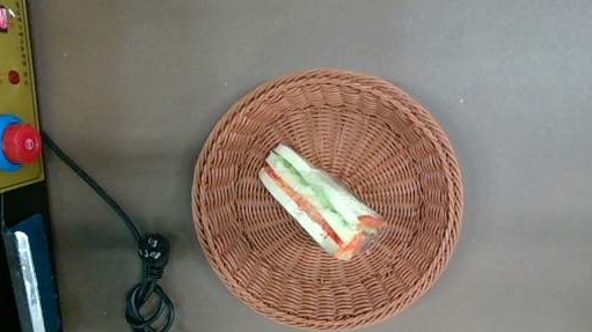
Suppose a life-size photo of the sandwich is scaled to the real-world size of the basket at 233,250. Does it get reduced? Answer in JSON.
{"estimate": "no"}

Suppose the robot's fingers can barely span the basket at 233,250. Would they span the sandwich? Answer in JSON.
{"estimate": "yes"}

